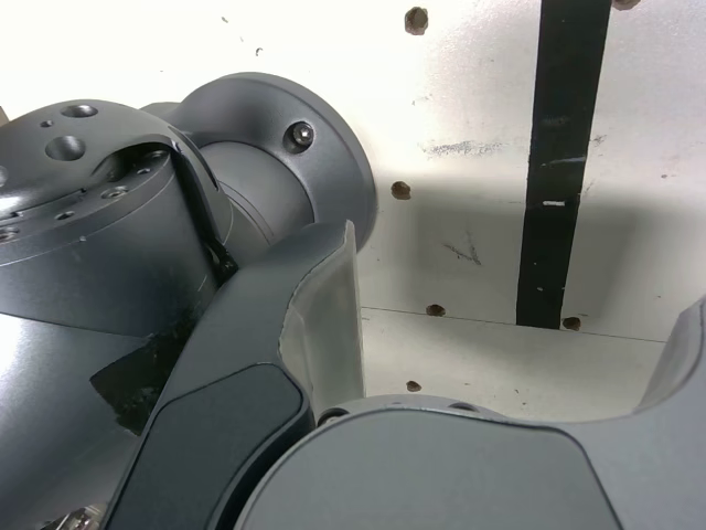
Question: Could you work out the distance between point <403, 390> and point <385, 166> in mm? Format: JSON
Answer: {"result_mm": 152}

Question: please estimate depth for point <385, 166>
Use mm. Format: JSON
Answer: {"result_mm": 185}

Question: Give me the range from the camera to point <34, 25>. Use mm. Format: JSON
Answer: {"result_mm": 199}

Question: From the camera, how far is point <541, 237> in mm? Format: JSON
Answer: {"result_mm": 182}

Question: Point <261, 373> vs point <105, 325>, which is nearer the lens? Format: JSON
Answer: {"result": "point <261, 373>"}

